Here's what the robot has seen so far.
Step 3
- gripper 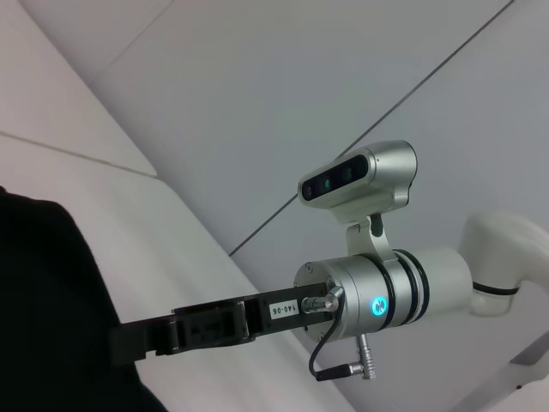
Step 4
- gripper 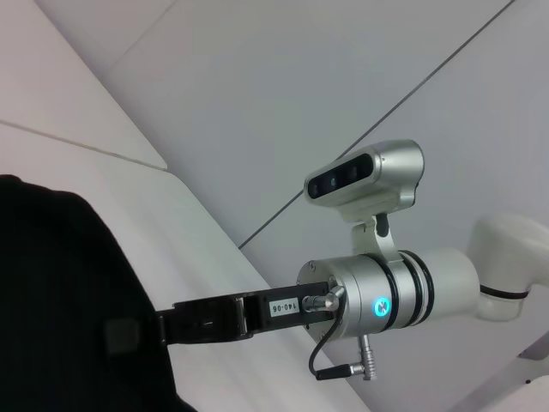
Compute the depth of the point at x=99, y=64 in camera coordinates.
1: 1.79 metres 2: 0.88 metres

2: 0.88 metres

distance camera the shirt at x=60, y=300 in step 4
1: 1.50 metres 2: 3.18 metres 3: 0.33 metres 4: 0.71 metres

3: 0.33 metres

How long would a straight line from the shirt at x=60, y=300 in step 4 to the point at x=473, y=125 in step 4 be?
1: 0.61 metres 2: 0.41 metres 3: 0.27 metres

1: 0.61 metres

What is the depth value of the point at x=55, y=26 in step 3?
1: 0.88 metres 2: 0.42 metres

1: 0.88 metres

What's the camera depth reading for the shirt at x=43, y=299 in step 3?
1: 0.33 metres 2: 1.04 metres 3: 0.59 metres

1: 0.33 metres

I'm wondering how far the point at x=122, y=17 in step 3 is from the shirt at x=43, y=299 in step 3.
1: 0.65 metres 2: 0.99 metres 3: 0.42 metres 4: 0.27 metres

1: 0.65 metres

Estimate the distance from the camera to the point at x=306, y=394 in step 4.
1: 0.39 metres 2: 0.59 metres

2: 0.59 metres

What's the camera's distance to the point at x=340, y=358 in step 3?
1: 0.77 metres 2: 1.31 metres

1: 0.77 metres

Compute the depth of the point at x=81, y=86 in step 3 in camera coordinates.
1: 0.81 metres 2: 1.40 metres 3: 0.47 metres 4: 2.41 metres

1: 0.81 metres

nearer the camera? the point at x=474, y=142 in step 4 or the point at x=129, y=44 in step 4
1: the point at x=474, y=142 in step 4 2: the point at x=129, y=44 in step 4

1: the point at x=474, y=142 in step 4

